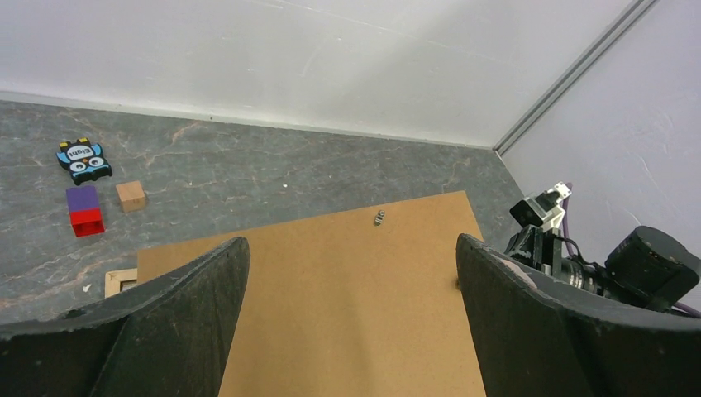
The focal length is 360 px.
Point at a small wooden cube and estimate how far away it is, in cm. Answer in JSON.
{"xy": [132, 196], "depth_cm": 49.9}
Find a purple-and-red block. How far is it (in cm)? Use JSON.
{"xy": [81, 196], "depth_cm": 46.9}
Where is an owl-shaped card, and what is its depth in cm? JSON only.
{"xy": [81, 156], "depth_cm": 51.5}
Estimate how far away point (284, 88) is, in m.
0.696
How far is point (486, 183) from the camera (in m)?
0.897
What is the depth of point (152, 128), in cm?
61.2
